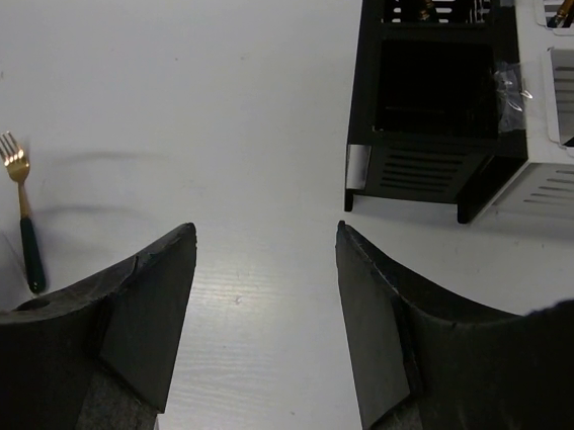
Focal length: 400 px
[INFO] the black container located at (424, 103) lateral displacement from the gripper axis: Right by 0.129 m
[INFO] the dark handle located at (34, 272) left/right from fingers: Left by 0.231 m
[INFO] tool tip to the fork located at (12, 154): 0.423 m
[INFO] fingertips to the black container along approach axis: 0.190 m
